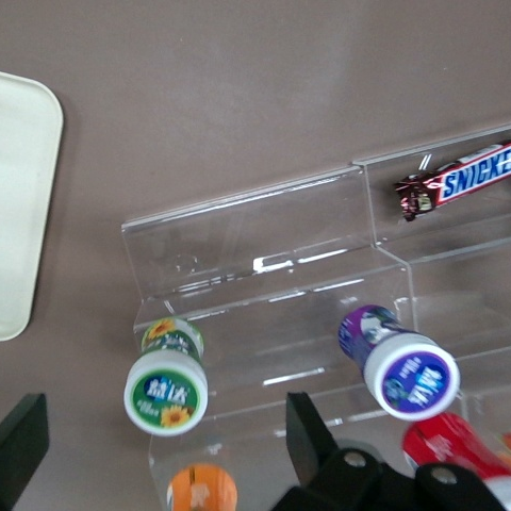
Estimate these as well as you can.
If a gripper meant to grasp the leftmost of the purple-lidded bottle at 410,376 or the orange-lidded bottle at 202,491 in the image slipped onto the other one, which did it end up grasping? the purple-lidded bottle
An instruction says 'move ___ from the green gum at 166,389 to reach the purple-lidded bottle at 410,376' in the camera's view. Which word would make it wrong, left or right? left
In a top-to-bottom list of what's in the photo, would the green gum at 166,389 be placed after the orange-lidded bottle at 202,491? no
